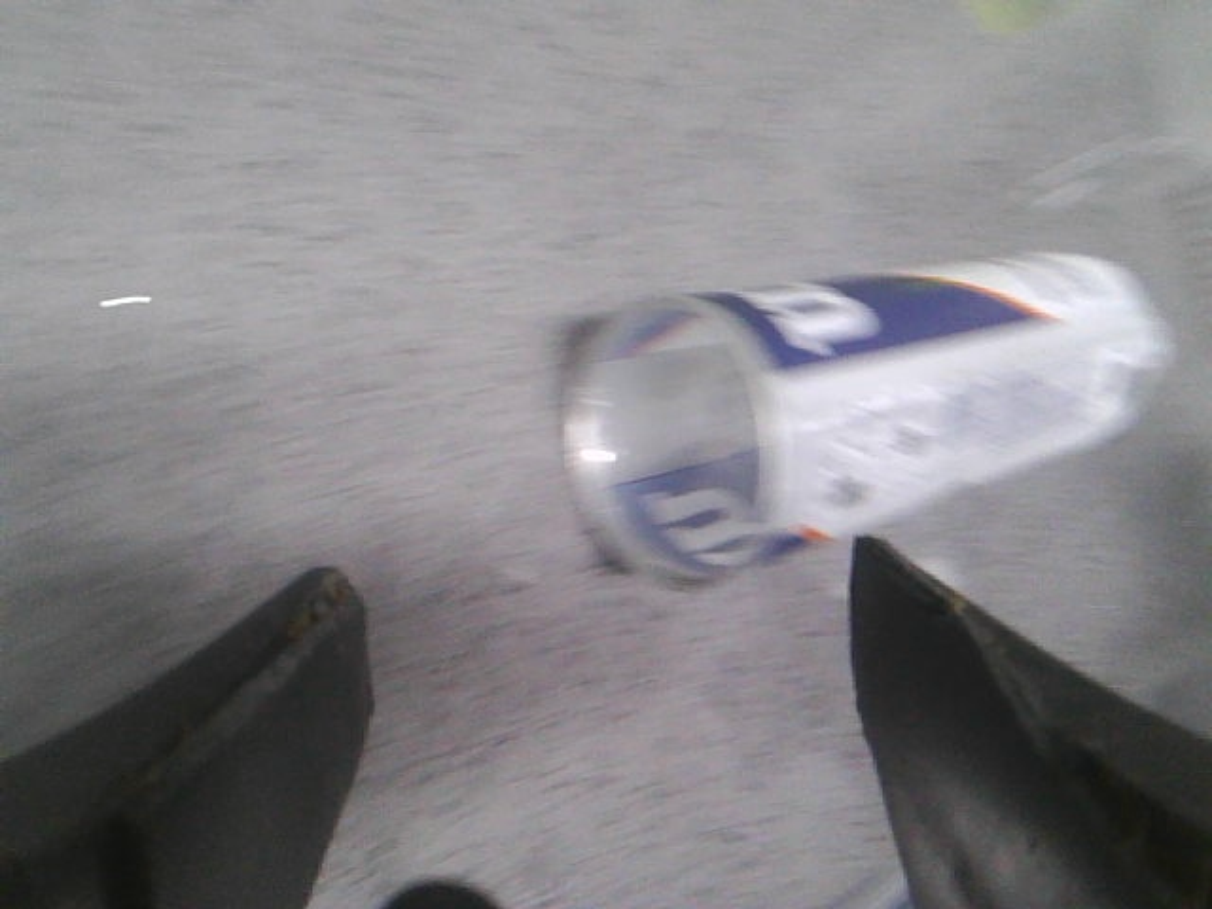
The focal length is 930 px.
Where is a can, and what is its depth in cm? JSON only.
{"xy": [822, 383], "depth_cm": 21.9}
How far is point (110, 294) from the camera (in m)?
0.207
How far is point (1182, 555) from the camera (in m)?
0.416
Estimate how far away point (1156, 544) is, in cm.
40.8
